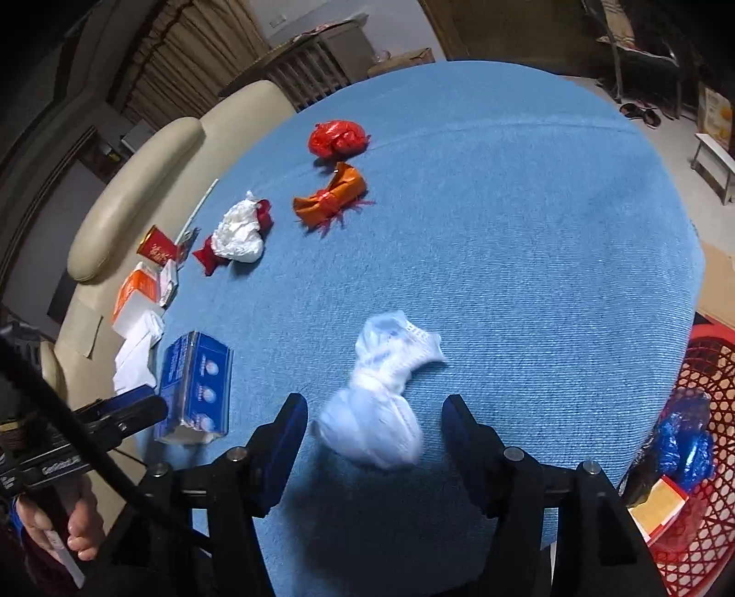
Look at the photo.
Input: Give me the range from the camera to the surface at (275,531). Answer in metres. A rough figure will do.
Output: 0.14 metres from the camera.
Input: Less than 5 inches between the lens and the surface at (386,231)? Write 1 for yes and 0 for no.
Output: 0
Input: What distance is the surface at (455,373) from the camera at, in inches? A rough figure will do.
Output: I'd estimate 5 inches.
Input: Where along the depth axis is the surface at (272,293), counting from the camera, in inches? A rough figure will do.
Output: 9 inches, roughly.
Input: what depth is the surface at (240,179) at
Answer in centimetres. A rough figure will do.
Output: It's 48 centimetres away.
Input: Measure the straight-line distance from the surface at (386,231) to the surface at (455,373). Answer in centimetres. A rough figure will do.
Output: It's about 12 centimetres.
